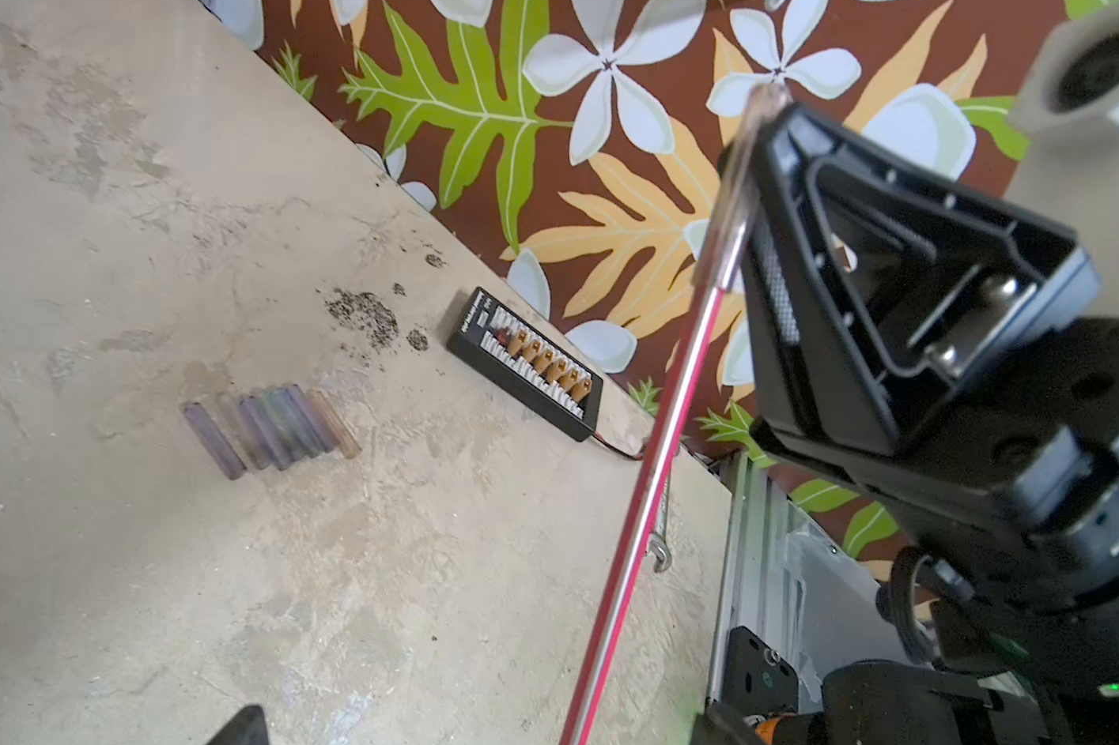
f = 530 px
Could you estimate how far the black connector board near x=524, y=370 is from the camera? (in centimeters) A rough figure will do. 44 cm
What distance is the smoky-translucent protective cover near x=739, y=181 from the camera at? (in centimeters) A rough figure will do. 13 cm
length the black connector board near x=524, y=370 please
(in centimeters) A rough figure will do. 14 cm
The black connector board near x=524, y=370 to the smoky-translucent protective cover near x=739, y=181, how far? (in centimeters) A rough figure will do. 31 cm
